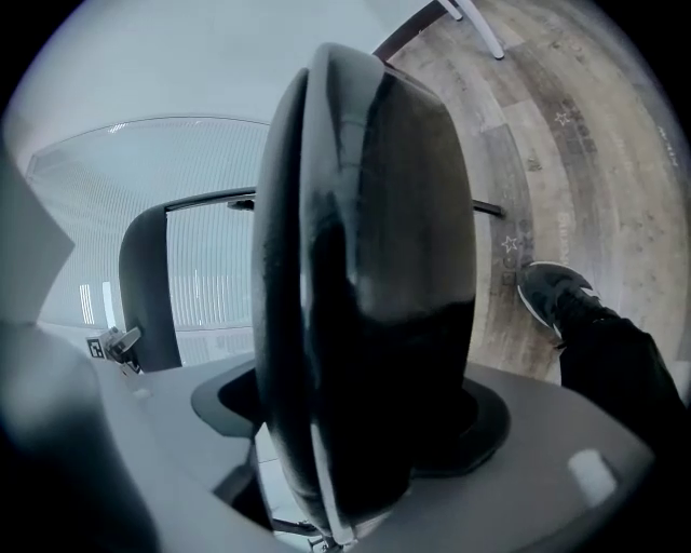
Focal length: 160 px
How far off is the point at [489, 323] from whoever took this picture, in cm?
about 30.5 centimetres
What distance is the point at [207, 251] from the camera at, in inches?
about 24.3 inches
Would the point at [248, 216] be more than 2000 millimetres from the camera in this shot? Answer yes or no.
no
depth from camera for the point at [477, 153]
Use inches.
about 11.7 inches
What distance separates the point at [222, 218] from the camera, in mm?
about 644 millimetres
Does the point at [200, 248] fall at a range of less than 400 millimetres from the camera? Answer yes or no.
no
